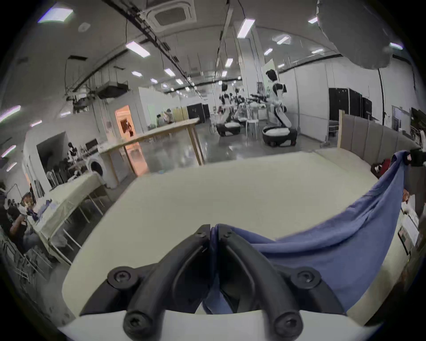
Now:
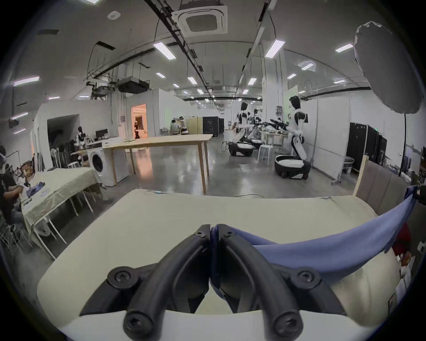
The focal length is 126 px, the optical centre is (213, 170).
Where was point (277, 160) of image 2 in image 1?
[264, 132]
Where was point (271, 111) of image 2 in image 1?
[252, 88]
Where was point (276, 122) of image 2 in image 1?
[256, 96]
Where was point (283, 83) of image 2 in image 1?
[260, 59]
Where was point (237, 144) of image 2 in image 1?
[225, 124]
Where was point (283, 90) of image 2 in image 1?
[260, 66]
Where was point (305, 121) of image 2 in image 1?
[284, 91]
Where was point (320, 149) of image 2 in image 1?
[304, 115]
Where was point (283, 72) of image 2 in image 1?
[259, 49]
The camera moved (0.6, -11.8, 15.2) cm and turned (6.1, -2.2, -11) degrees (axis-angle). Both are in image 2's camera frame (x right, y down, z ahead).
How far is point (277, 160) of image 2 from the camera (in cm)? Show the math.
Match in image 1: (264, 132)
Lens distortion: too large to triangulate
Depth by eye ≈ 227.6 cm
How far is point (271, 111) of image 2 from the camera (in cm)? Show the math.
Match in image 1: (252, 88)
Lens distortion: too large to triangulate
Depth by eye ≈ 465.8 cm
